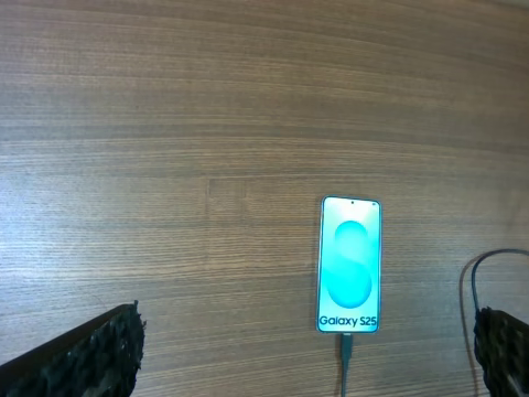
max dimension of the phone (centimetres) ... 14.5
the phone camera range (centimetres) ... 40.3
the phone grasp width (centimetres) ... 6.9
